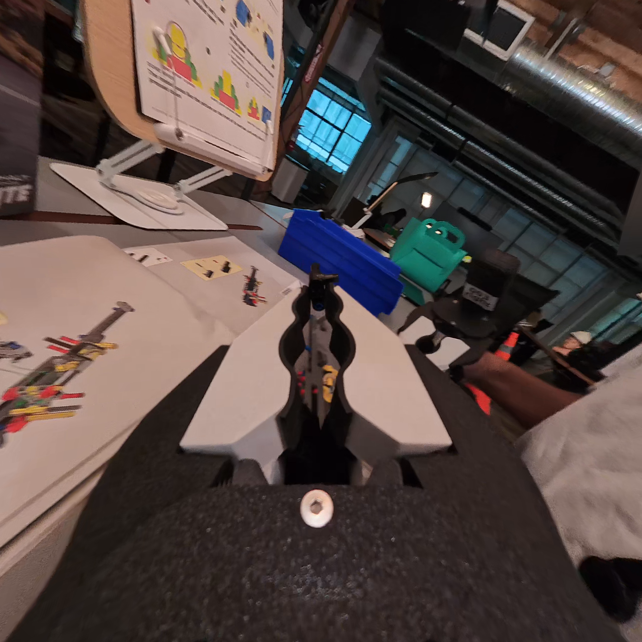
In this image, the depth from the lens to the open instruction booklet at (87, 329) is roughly 8.1 inches.
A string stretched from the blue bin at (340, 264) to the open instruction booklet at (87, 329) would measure 17.5 inches.
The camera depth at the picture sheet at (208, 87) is 14.1 inches.
